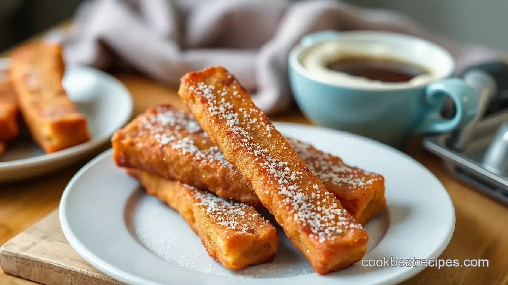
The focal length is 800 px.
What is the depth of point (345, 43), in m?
0.573
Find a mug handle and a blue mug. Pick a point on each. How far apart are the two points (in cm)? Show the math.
Mug handle: at (437, 101), depth ≈ 51.1 cm
Blue mug: at (378, 96), depth ≈ 50.1 cm
Gap across the image ≈ 3.9 cm
Depth gap = 51.1 - 50.1 = 1.0 cm
Distance = √(gap across the image² + depth gap²) = √(3.9² + 1.0²) = 4.0 cm
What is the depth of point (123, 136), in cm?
45.4
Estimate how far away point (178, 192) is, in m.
0.436
